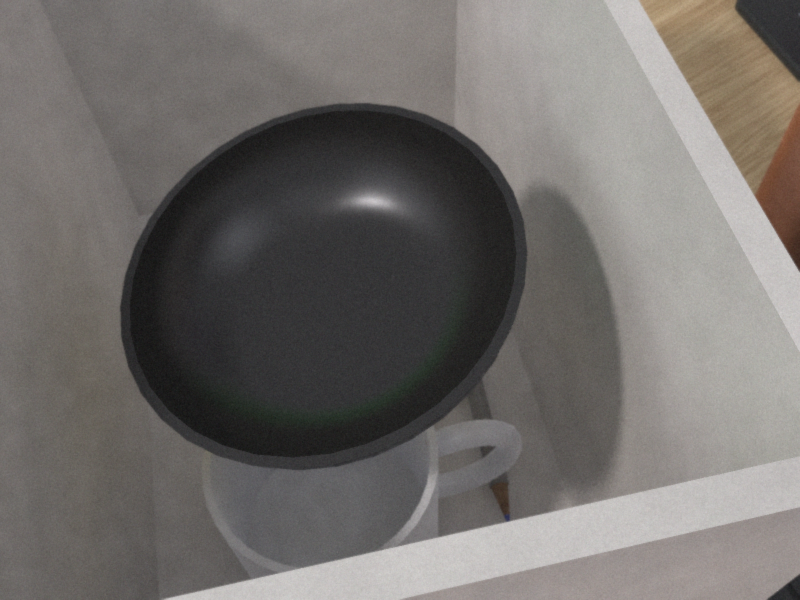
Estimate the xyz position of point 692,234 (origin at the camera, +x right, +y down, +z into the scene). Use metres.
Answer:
(0.070, -0.016, 0.201)

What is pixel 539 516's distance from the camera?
0.148 metres

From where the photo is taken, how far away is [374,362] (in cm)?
25.0

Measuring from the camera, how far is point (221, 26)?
0.383 meters

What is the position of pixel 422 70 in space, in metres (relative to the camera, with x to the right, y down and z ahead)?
(0.012, -0.118, 0.430)

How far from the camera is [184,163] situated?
1.469 feet

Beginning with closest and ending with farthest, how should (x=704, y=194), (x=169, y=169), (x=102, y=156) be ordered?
(x=704, y=194)
(x=102, y=156)
(x=169, y=169)

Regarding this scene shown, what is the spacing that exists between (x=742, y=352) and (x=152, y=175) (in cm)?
34.4

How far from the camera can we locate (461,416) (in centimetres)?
39.7

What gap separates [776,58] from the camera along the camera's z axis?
530mm

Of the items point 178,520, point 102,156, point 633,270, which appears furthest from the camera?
point 102,156

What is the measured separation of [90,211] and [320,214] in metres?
0.142

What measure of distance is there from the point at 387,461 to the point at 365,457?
0.173 metres

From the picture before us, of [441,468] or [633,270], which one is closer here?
[633,270]

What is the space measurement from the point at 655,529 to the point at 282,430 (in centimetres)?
12.1

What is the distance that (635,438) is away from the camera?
0.271 metres

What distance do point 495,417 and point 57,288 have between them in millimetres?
202

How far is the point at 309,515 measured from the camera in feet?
1.212

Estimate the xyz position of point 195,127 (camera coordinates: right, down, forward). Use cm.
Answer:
(-10.4, -8.8, 42.9)

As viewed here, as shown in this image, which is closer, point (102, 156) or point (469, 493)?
point (469, 493)

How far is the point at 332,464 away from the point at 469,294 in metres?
0.070

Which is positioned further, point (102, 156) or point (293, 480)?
point (102, 156)

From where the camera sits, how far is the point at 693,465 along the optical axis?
0.228m
